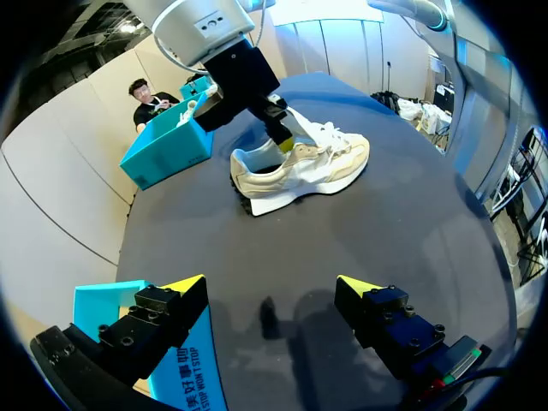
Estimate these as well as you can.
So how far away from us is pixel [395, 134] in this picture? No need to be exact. 393 mm
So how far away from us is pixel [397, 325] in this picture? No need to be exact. 48 mm
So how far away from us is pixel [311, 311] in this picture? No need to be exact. 228 mm
